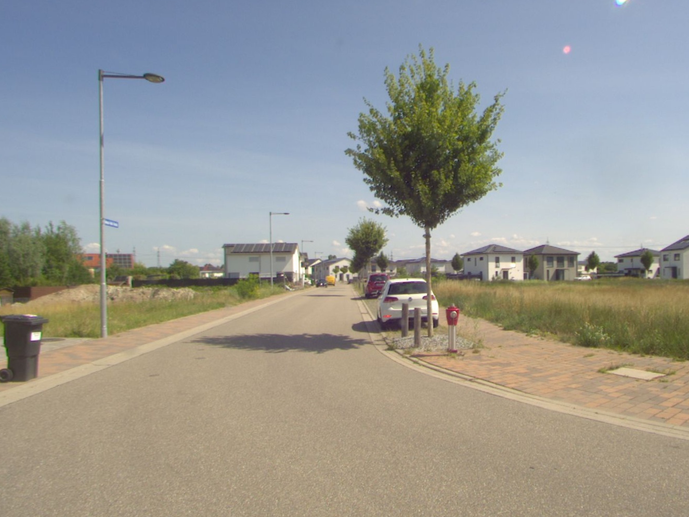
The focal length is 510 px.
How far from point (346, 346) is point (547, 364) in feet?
15.6

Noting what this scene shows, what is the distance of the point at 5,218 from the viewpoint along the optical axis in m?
68.0

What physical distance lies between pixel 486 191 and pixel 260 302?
1927 cm

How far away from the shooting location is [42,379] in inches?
311

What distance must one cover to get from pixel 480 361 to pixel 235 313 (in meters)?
14.1

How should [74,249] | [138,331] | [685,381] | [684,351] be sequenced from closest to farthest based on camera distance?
[685,381]
[684,351]
[138,331]
[74,249]

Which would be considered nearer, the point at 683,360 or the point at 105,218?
the point at 683,360

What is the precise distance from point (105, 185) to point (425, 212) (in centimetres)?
808

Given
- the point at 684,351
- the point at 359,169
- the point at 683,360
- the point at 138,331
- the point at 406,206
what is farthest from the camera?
the point at 138,331

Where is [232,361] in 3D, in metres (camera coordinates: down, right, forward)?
(1.86, -2.07, 9.69)

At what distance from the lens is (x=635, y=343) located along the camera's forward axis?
9411 millimetres

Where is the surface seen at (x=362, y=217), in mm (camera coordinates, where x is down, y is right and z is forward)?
(-3193, 1494, 41559)

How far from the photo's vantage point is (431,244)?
12.3 m

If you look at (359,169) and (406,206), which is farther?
(359,169)

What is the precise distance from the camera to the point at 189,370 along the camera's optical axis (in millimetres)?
8769

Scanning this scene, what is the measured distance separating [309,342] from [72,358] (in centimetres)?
498

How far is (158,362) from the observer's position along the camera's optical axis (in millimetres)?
9598

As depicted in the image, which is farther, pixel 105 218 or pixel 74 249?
pixel 74 249

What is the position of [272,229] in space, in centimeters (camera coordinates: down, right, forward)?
(-225, -580, 4237)

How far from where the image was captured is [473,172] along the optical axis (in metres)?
11.7

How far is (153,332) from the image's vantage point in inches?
567

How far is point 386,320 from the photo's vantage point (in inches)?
585

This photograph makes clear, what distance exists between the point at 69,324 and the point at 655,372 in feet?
48.9
